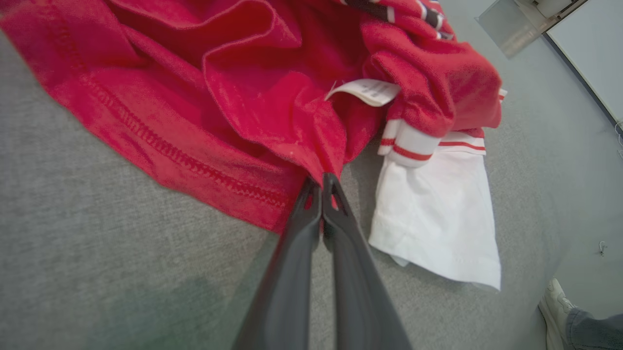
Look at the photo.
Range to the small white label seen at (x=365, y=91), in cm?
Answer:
10.7 centimeters
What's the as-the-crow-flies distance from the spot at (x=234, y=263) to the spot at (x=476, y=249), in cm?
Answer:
13.2 centimeters
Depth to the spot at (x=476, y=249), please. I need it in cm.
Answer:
13.4 centimeters
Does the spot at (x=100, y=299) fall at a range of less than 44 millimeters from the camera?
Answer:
no
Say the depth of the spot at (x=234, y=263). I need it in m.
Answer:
0.097 meters
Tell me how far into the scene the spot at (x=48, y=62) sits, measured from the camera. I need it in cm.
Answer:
8.4 centimeters
